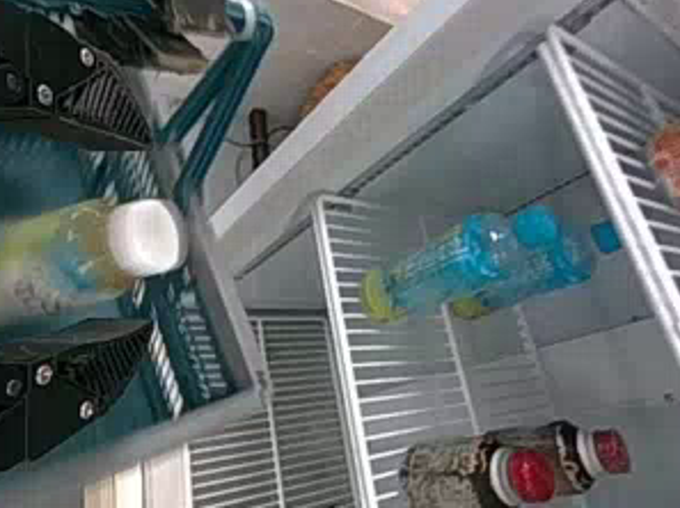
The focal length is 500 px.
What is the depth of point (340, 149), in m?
0.496
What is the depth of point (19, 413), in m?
0.110
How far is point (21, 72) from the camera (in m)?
0.120
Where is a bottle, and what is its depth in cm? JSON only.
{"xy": [463, 472], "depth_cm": 40.7}
